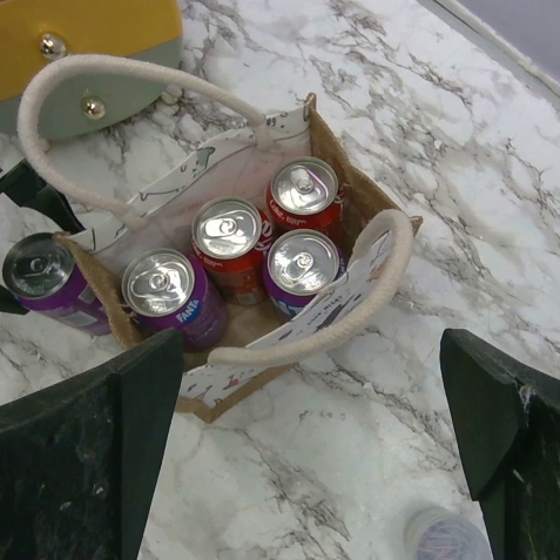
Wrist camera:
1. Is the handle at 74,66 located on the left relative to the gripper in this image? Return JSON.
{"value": true}
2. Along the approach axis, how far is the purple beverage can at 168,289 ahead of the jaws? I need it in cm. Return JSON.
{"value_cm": 13.4}
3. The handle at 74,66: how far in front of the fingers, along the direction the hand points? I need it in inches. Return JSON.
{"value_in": 7.0}
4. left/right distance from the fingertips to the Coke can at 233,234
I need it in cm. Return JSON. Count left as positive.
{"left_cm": 6.8}
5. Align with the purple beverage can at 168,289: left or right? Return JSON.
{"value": "left"}
